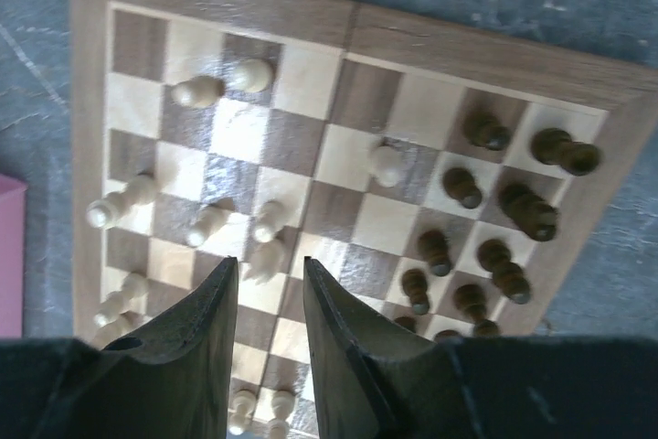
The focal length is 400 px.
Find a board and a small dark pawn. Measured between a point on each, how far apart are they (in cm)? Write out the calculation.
Board: pixel (388, 72), depth ≈ 18.5 cm
Small dark pawn: pixel (458, 180), depth ≈ 18.7 cm
Gap in the image plane ≈ 6.1 cm
Depth gap = 18.7 − 18.5 = 0.2 cm
Total distance = √(gap in the image plane² + depth gap²) = √(6.1² + 0.2²) = 6.1 cm
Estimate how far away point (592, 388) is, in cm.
3.2
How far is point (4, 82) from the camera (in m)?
0.251
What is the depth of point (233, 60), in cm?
19.6
